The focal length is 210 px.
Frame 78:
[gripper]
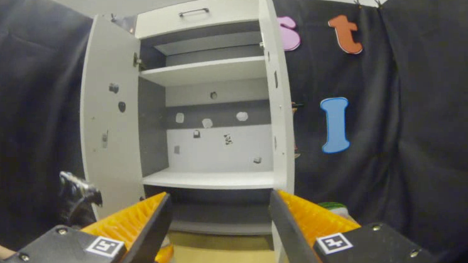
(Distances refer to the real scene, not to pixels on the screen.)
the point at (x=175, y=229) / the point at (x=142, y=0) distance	285.9 cm
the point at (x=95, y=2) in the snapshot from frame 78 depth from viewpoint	162.8 cm
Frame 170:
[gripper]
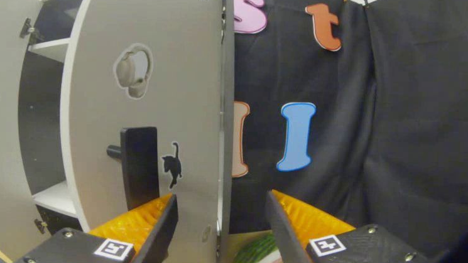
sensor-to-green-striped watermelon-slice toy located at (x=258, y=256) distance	53.8 cm
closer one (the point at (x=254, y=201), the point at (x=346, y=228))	the point at (x=346, y=228)
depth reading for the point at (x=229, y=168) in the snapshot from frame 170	32.4 cm
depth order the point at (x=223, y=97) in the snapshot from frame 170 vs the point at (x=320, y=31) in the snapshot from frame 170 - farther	the point at (x=320, y=31) in the snapshot from frame 170
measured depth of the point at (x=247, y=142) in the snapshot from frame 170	73.7 cm
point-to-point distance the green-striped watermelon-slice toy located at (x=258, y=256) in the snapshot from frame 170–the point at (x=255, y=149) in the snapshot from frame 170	44.4 cm
